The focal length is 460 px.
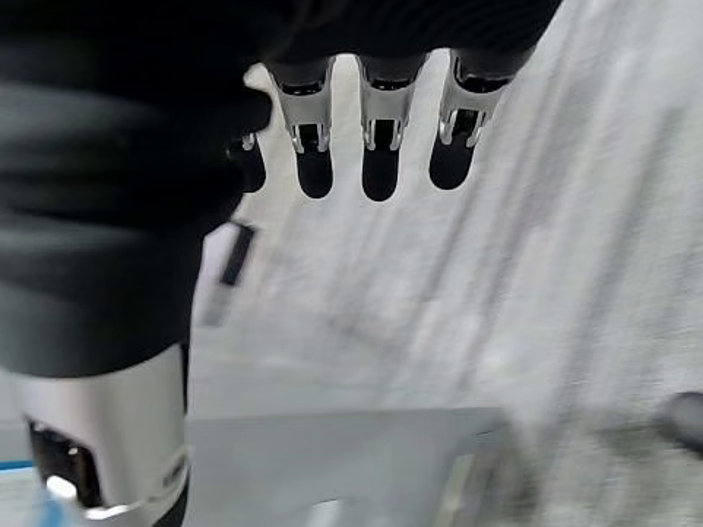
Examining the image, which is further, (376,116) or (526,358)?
(526,358)

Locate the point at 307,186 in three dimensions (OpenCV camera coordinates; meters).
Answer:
(-0.018, -0.032, 0.193)

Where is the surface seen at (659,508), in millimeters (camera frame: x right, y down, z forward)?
(335, 267, 495)

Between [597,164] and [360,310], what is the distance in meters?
0.397

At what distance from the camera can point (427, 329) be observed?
0.695 meters

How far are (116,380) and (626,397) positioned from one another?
612 mm

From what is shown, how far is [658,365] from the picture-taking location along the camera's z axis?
1.752 ft

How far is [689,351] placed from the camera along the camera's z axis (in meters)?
0.524

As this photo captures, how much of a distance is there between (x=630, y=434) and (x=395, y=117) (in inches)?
20.80

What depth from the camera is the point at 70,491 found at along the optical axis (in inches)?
2.49

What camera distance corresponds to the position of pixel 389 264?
76.6cm

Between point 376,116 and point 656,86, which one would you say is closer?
point 376,116

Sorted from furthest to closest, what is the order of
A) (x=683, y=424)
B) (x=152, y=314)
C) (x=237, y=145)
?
(x=683, y=424) → (x=237, y=145) → (x=152, y=314)

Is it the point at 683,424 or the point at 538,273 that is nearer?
the point at 683,424

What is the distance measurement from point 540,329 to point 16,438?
0.602m

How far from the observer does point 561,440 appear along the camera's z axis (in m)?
0.560

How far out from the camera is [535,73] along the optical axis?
724 millimetres

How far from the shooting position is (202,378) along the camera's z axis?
0.666 feet

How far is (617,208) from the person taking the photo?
0.606 metres

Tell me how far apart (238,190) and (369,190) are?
143mm

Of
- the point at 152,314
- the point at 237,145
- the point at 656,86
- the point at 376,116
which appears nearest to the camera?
the point at 152,314

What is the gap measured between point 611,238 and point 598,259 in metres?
0.029

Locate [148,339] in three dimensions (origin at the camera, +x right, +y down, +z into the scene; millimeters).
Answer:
(-27, 10, 60)
